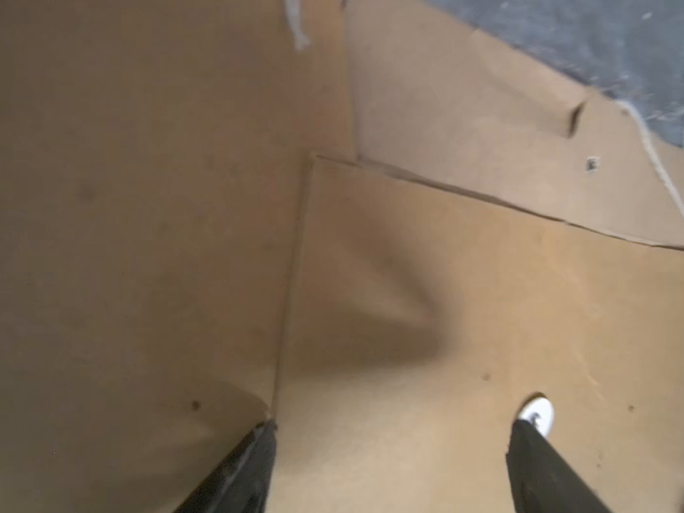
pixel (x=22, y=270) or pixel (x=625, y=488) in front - pixel (x=22, y=270)
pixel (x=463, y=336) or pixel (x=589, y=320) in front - pixel (x=463, y=336)
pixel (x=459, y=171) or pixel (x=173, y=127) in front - pixel (x=173, y=127)
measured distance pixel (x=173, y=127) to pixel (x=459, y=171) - 8.3 centimeters
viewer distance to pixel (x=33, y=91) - 7.3 centimeters
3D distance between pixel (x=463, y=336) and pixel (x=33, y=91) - 12.7 centimeters
